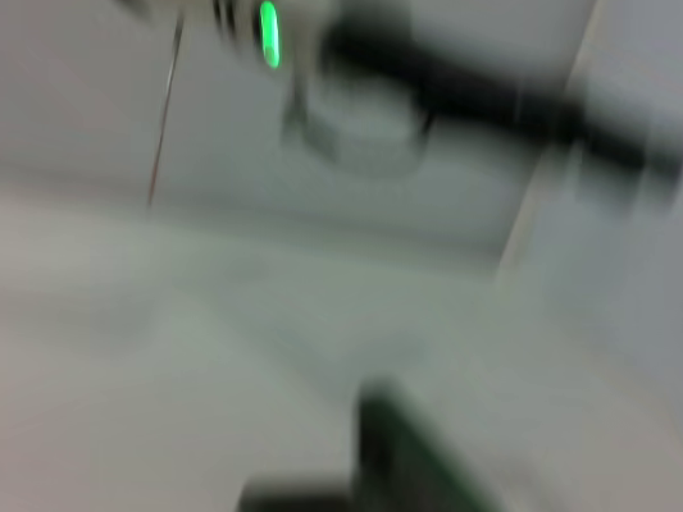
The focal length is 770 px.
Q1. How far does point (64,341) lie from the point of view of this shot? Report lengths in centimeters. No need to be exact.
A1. Maybe 51 centimeters.

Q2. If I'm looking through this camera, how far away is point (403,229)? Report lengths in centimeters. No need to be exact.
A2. I'd say 79 centimeters.

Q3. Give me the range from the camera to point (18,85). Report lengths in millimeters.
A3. Roughly 660 millimeters from the viewpoint.

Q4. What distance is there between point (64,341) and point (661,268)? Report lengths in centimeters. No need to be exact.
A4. Straight line: 45 centimeters.

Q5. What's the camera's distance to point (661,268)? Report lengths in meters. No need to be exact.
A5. Looks like 0.62 meters.

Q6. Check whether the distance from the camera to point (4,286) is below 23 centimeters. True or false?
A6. false

